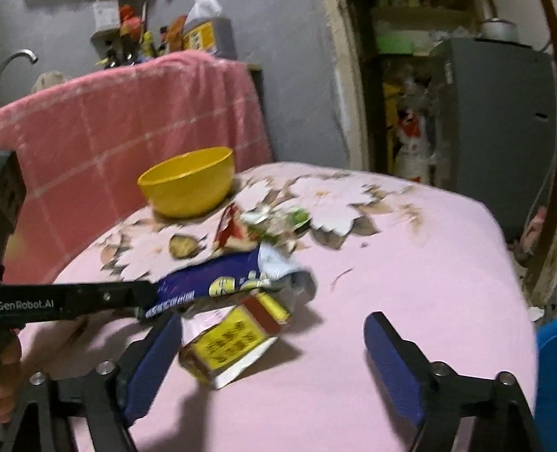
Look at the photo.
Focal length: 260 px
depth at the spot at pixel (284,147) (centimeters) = 73
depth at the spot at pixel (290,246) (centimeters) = 23
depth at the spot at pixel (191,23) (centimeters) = 50
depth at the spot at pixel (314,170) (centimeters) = 34
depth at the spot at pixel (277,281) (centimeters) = 13
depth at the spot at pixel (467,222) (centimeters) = 20
